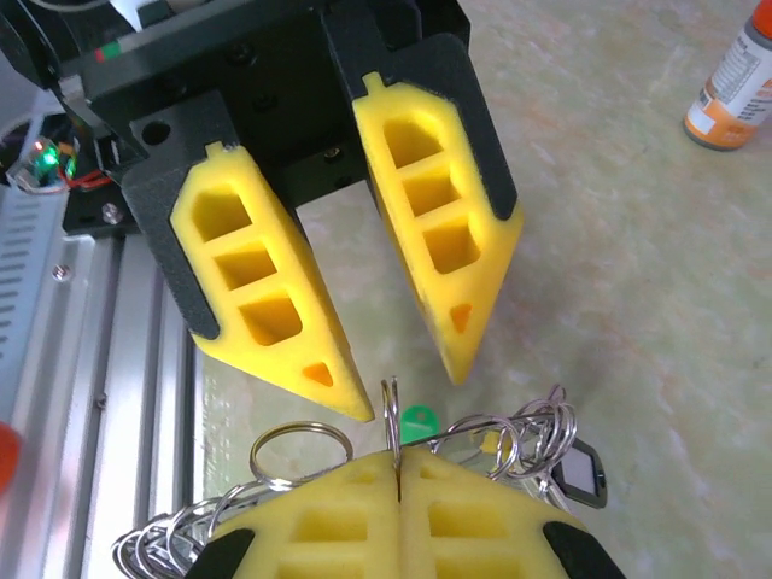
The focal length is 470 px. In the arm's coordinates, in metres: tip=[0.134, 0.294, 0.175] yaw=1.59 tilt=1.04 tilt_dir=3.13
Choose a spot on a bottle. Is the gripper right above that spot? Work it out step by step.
Bottle: at (732, 103)
Going straight down, the gripper lands at: (382, 554)
Gap right in the picture ≈ 0.270 m
Gap up in the picture ≈ 0.294 m
Picture right, in the arm's axes = (cos(yaw), sin(yaw)) = (cos(1.59), sin(1.59)) = (-0.019, 1.000)
Picture up, in the arm's axes = (-sin(yaw), cos(yaw)) = (-1.000, -0.019)
Move = gap right × picture right + gap up × picture up = 0.270 × (-0.019, 1.000) + 0.294 × (-1.000, -0.019) = (-0.299, 0.264) m
Target = tip + move = (0.134, 0.294) + (-0.299, 0.264) = (-0.165, 0.558) m
Length of the move = √((-0.299)² + 0.264²) = 0.399 m
Lined up (within 0.02 m)? 0.399 ≥ 0.02, so no
